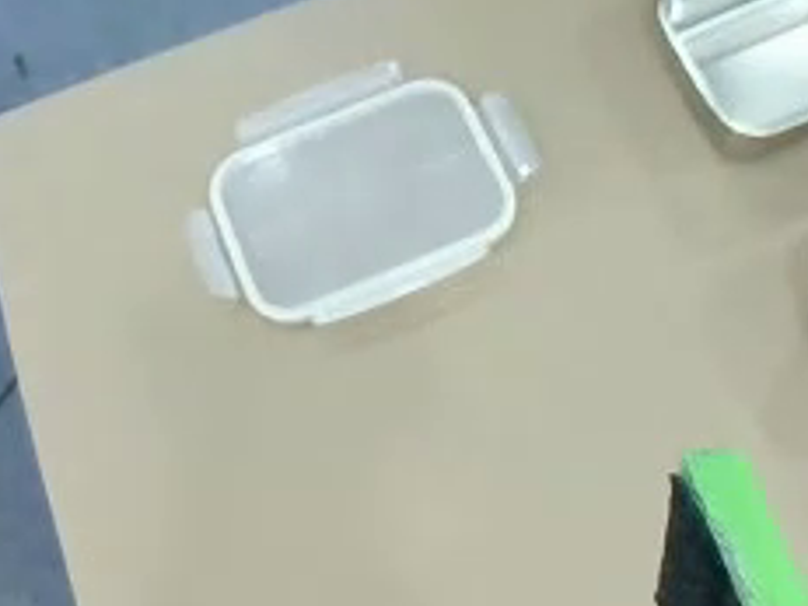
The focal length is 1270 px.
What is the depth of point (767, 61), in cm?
84.5
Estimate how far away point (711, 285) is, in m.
0.78
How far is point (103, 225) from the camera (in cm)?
85.3
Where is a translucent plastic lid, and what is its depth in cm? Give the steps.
Position in the image: (369, 187)
Edge pixels: (202, 259), (518, 127)
Size in pixels = sqrt((518 - 202)**2 + (259 - 127)**2) = 342 px
Real size ~ 22.7 cm
Distance from the camera = focal length * real size / size in pixels = 1270 * 22.7 / 342 = 84.3 cm
